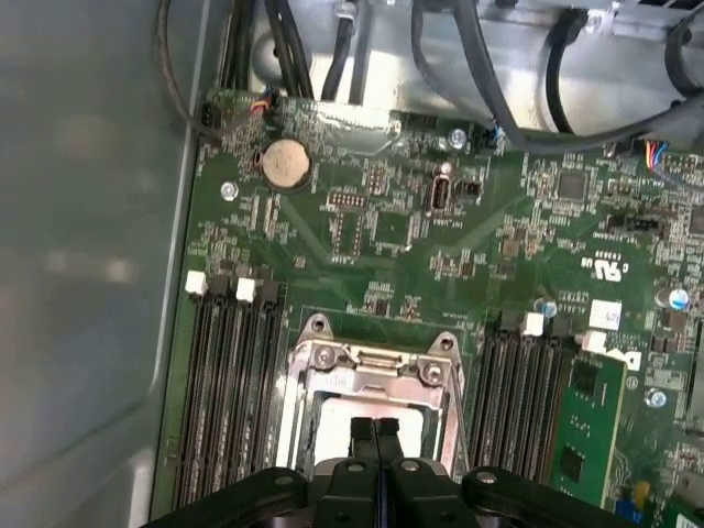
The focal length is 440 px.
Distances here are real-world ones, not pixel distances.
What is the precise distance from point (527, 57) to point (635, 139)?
61 mm

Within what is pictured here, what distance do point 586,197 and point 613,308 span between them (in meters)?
0.049

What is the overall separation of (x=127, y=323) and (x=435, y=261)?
0.123 meters

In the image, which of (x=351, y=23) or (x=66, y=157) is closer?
(x=66, y=157)

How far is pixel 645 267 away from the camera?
186 millimetres

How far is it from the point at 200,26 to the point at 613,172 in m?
0.185

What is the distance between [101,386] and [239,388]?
5.8 cm

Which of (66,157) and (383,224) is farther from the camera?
(383,224)

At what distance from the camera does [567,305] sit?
0.614ft

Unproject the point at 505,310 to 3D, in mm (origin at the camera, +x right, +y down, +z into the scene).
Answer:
(62, 17, 174)

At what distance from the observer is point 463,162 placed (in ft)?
0.615

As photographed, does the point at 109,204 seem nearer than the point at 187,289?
Yes

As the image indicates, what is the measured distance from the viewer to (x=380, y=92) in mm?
201

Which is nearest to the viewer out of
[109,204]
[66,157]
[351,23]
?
[66,157]

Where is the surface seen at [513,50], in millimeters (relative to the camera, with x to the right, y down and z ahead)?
(75, -101, 199)

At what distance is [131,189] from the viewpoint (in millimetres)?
145

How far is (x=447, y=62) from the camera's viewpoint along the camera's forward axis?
200mm

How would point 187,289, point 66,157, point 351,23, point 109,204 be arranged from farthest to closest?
point 351,23 → point 187,289 → point 109,204 → point 66,157

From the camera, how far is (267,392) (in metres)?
0.189

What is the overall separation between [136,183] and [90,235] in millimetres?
30

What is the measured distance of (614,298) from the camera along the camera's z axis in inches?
7.36

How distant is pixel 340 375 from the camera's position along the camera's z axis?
18.3 cm

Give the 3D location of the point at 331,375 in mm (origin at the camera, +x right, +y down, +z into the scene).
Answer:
(-7, 45, 183)
